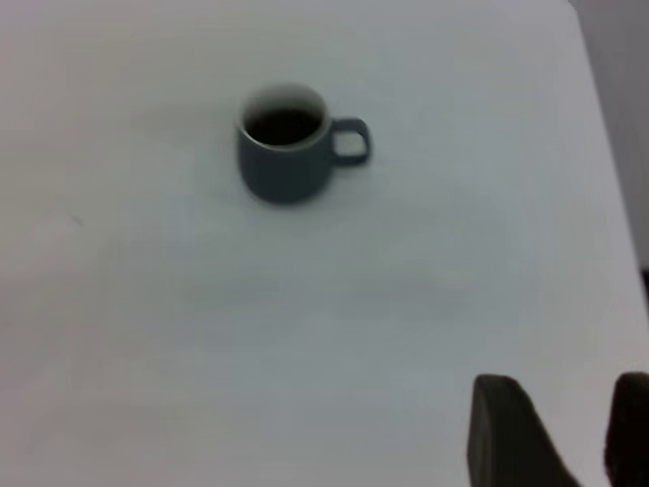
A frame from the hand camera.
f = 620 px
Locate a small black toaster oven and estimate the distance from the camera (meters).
not in this picture
What's the depth of pixel 552,171 in this frame, in meters?
0.624m
Is there a grey cup in this image? Yes or no?
yes
Could you estimate how far pixel 356,310 is from the camera, in meters?
0.544m
